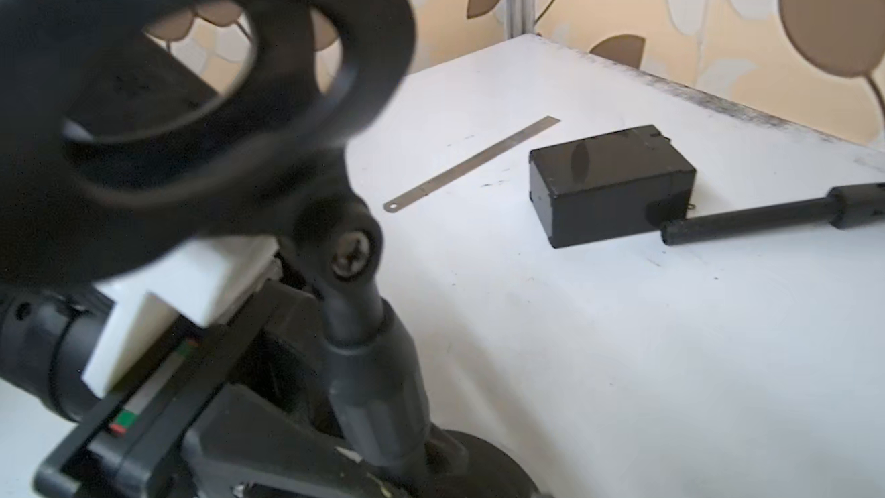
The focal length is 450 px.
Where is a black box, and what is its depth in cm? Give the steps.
Pixel: (610, 183)
Edges: (601, 134), (624, 235)
Apparent size = √((624 - 601)² + (235 - 134)²) = 104 px
Physical size ≈ 7.6 cm
Distance from the camera = focal length × physical size / apparent size = 450 × 7.6 / 104 = 32.9 cm
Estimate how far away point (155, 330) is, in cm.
13.0
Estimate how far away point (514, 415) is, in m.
0.25
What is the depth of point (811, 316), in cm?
26.4
